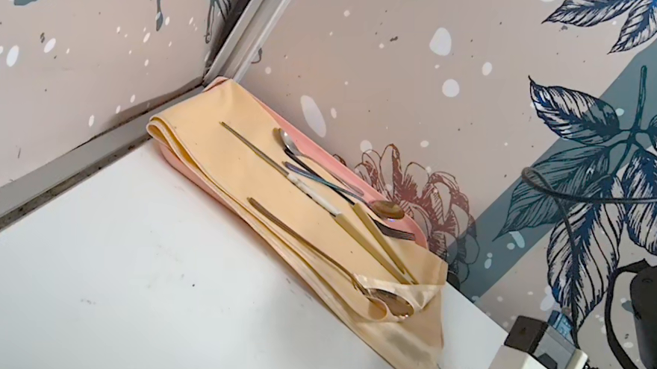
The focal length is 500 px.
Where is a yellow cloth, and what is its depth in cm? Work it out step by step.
Location: (219, 160)
Edge pixels: (183, 101), (442, 336)
Apparent size = sqrt((442 - 183)**2 + (336 - 101)**2) = 350 px
Actual size ~ 39.2 cm
Depth = focal length * actual size / apparent size = 500 * 39.2 / 350 = 56.0 cm
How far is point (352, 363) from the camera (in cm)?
46.9
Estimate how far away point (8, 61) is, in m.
0.36
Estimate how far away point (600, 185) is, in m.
0.69
